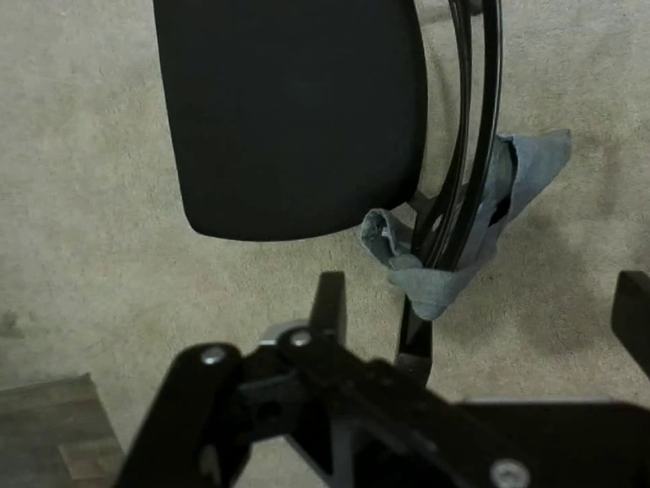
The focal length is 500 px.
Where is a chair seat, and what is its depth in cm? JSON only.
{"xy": [295, 73], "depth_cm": 75.5}
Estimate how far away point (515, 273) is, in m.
1.242
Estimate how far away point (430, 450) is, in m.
0.074
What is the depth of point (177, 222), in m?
1.476
